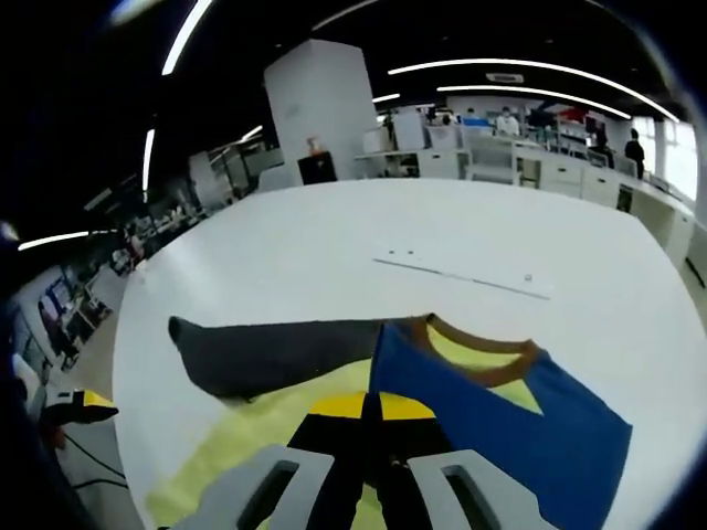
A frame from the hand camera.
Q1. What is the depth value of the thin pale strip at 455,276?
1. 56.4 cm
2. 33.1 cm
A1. 2.

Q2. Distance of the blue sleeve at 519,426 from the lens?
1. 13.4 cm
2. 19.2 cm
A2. 1.

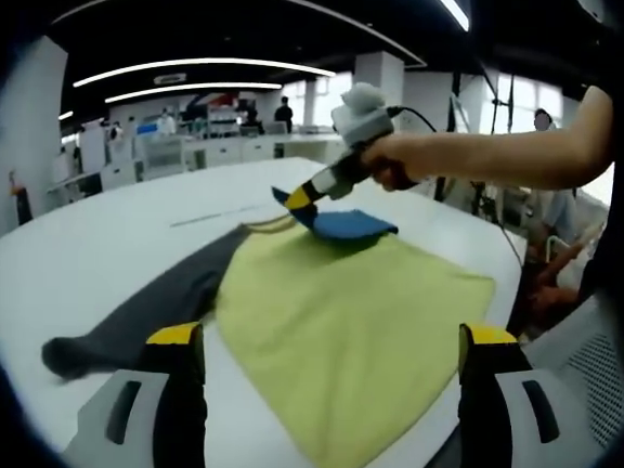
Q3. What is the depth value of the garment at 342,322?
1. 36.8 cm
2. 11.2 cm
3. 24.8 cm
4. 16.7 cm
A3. 3.

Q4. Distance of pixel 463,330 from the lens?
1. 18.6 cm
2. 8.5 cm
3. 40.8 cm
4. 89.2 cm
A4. 2.

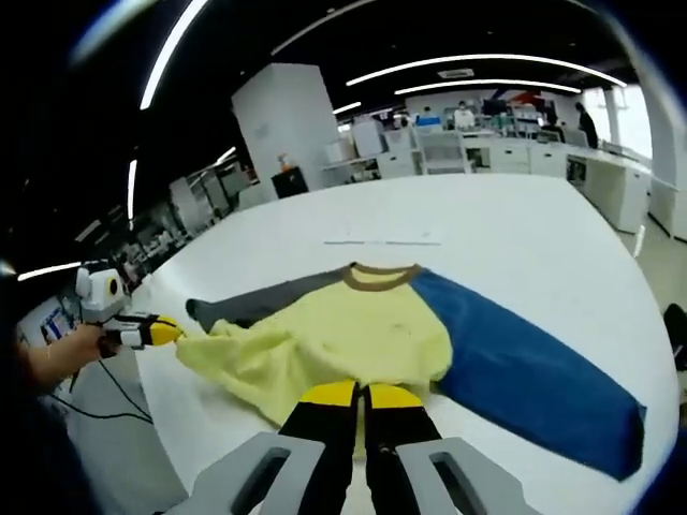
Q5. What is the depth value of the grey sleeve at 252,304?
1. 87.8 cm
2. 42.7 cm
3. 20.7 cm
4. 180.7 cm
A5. 2.

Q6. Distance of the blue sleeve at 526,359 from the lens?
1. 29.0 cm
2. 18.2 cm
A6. 2.

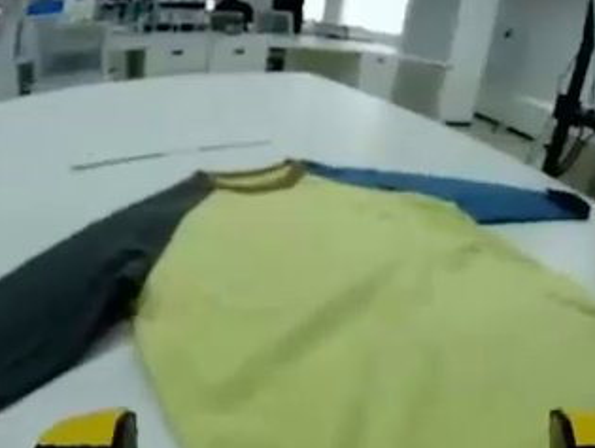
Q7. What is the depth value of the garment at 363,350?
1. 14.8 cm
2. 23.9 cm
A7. 2.

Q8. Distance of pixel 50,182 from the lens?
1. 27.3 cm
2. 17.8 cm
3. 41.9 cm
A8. 3.

